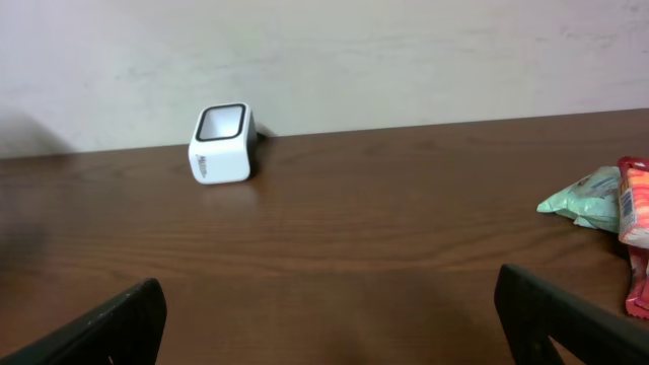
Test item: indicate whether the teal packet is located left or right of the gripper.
Right, I think.

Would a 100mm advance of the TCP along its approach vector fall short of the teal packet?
yes

